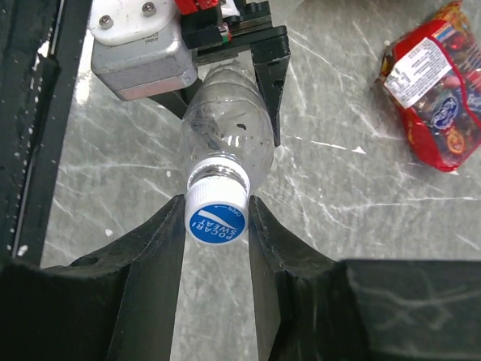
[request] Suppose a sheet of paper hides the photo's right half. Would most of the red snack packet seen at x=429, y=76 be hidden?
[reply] yes
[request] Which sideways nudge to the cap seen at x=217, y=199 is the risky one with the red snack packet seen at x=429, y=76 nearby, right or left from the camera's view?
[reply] right
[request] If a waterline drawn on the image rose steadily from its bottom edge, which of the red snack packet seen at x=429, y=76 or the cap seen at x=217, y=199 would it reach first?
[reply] the cap
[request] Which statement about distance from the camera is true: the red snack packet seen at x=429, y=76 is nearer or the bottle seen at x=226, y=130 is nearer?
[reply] the bottle is nearer
